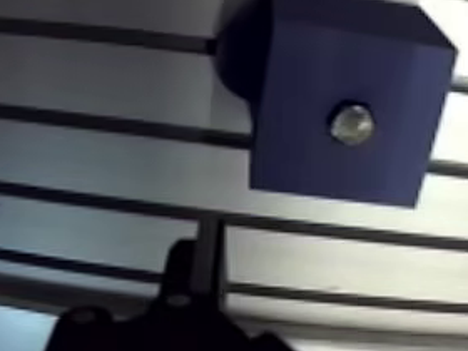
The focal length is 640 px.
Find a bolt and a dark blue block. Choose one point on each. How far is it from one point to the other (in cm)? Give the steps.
Bolt: pixel (353, 122), depth ~ 25.5 cm
Dark blue block: pixel (321, 49), depth ~ 24.4 cm
Gap in the image plane ~ 3.1 cm
Depth gap = 25.5 - 24.4 = 1.1 cm
Straight-line distance = sqrt(gap in the image plane**2 + depth gap**2) = sqrt(3.1**2 + 1.1**2) = 3.3 cm
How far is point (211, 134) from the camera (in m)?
0.345
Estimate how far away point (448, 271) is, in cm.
38.2
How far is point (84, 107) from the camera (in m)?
0.333
